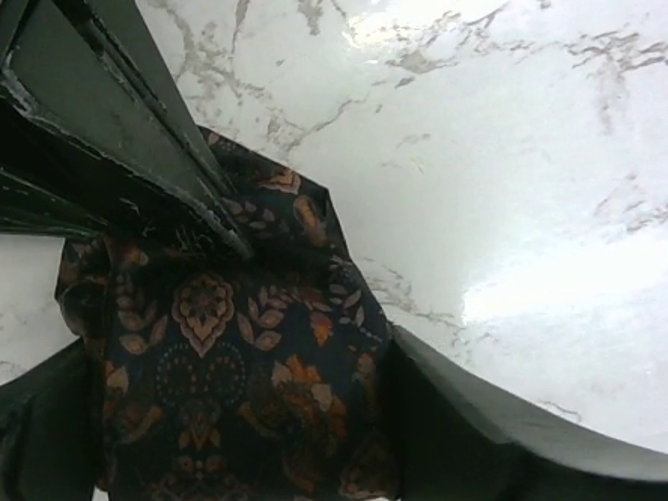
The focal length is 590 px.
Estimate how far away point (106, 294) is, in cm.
12.9
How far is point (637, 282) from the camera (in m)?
0.149
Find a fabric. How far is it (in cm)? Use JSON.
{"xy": [235, 388], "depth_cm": 11.8}
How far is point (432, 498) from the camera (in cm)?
10.2
